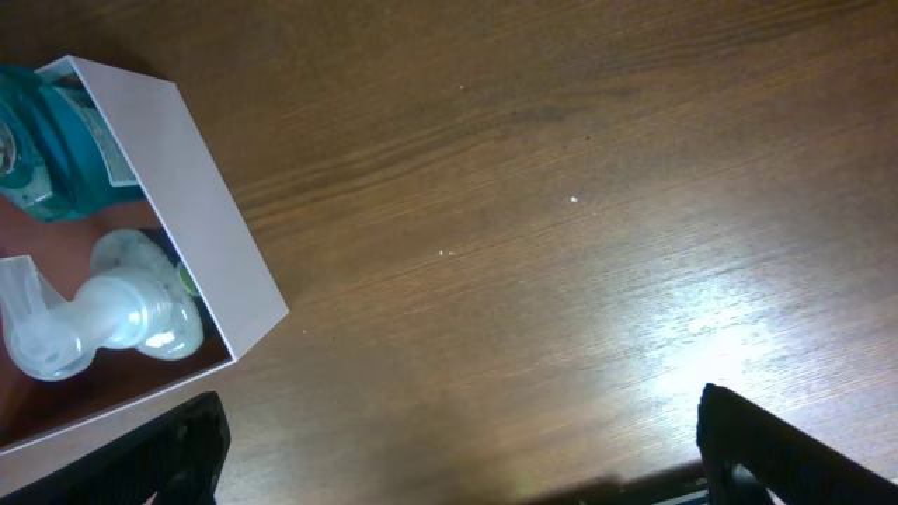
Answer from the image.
If the gripper were to line up with the blue mouthwash bottle, would it shift left or right?
Answer:
left
Please tell me if, in the camera image, the end effector must shift up or down to be aimed at the blue mouthwash bottle.
Answer:
up
If the hand keeps moving straight where it points, how far until the fingertips are level with the blue mouthwash bottle?
Answer:
5.7 inches
